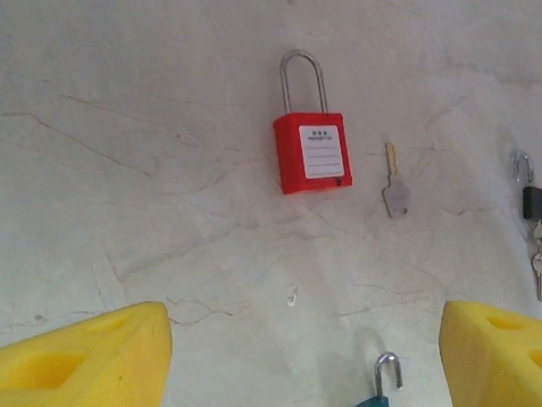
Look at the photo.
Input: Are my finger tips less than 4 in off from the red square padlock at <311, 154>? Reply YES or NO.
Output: NO
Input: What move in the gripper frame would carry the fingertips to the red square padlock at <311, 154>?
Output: right: 0.2 in, down: 1.5 in, forward: 6.4 in
